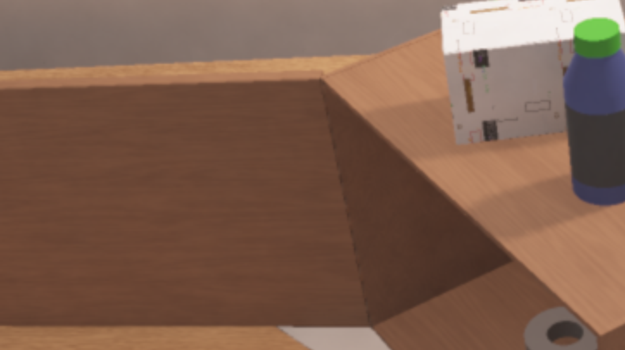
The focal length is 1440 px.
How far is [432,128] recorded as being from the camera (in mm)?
1070

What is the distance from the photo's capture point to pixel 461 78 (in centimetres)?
101.3

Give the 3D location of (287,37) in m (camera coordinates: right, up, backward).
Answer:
(-0.031, 0.176, -1.842)

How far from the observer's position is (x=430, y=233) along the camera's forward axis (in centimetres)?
128.3

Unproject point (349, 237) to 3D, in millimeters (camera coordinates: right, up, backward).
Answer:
(32, -54, -1250)

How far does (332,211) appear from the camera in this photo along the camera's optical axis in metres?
1.237

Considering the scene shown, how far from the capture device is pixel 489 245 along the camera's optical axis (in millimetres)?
1321

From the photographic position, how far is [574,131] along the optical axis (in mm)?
935

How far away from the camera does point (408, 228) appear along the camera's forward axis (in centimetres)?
126.9

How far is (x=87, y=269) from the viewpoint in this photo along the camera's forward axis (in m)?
1.340

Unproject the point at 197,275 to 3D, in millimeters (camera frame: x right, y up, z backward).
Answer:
(-103, -91, -1314)

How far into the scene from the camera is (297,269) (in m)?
1.285
